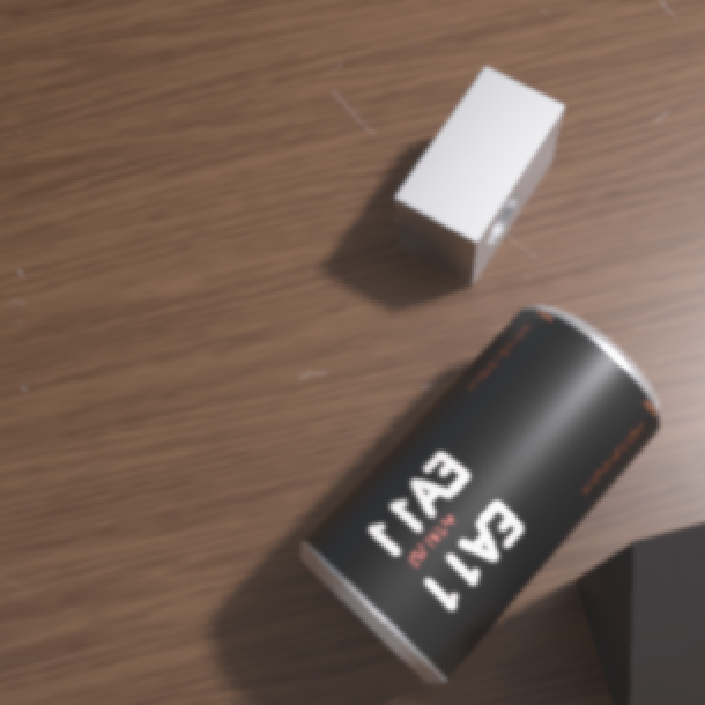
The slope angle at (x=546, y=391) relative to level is 5°.
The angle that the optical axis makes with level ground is 71°.
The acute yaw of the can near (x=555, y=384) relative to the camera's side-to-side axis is 46°.
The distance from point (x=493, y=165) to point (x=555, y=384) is 0.10 metres.
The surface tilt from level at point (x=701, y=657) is 61°.
